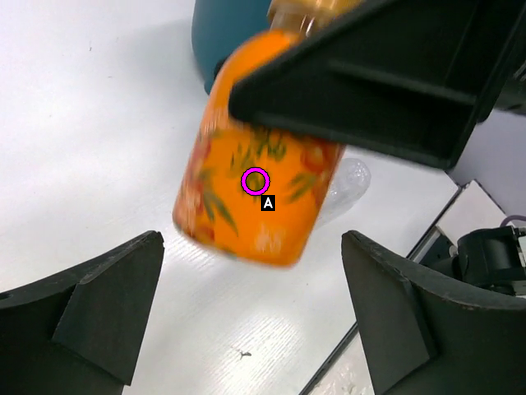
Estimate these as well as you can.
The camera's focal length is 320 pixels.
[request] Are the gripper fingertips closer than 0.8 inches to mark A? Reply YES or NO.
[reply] NO.
